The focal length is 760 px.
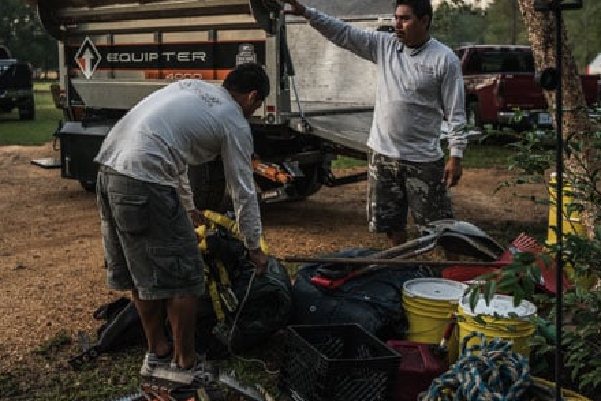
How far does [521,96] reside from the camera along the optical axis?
13.5 meters

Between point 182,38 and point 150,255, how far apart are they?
162 inches

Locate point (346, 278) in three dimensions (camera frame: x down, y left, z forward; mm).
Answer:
(449, -261, 4359)

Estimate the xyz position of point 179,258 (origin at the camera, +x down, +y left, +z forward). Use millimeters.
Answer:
(272, 567, 3560)

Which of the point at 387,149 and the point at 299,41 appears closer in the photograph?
the point at 387,149

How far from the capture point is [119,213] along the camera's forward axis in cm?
352

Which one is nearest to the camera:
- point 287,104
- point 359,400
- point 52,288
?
point 359,400

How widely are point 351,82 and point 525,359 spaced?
5.58 meters

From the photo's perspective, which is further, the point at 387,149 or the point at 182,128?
the point at 387,149

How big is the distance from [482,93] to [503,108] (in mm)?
551

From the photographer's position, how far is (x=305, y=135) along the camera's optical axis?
271 inches

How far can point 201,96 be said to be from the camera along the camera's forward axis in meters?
3.67

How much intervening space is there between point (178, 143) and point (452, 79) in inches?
77.1

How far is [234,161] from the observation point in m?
3.65

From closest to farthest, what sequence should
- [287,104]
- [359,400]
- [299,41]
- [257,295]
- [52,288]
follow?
[359,400], [257,295], [52,288], [287,104], [299,41]

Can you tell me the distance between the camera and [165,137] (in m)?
3.55

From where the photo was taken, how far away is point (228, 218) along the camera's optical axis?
4462 mm

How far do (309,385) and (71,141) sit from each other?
17.2 ft

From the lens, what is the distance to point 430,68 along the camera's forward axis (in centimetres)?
474

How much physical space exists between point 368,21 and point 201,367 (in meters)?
5.24

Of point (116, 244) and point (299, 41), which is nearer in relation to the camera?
point (116, 244)

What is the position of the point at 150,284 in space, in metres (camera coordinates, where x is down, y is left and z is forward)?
(0.40, 0.70, 3.57)

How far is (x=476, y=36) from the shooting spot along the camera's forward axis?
6402cm
